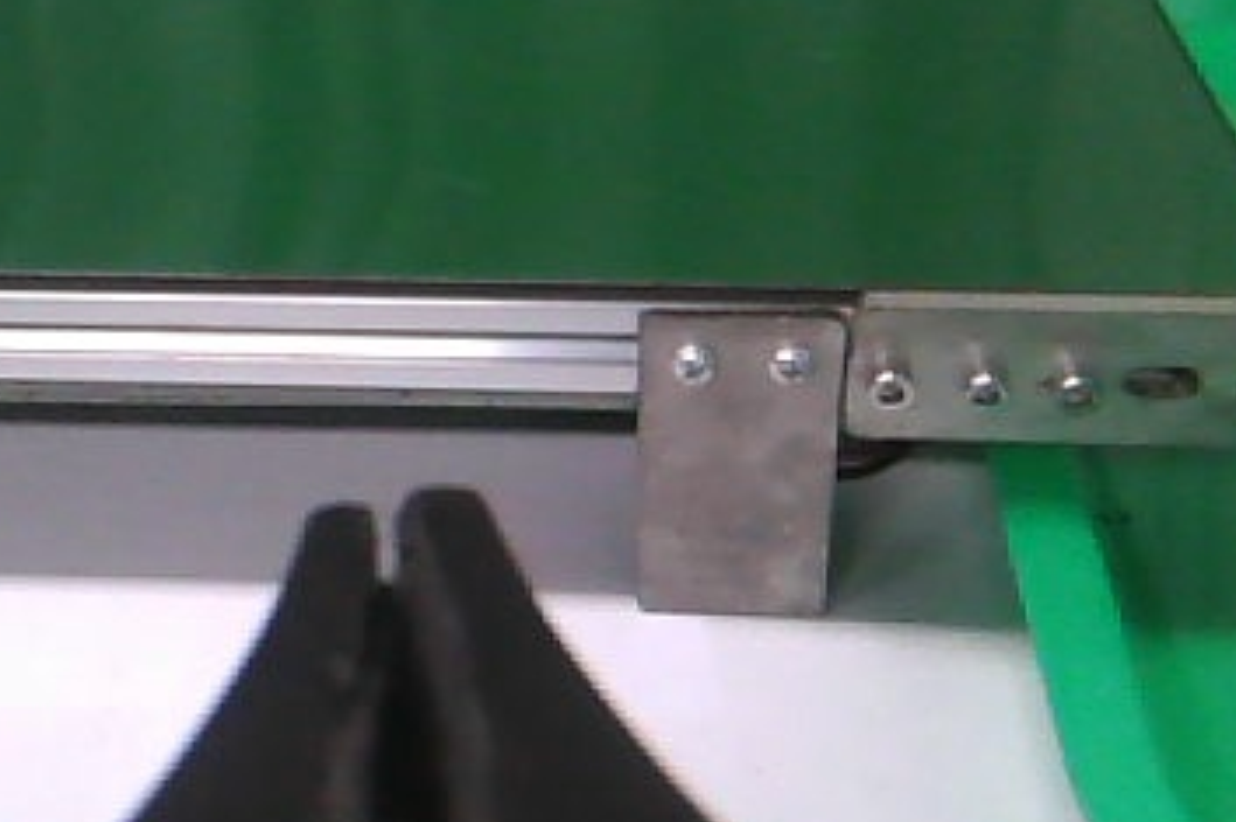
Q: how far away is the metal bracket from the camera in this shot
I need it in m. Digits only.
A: 0.287
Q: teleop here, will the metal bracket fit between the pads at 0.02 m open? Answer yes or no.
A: no
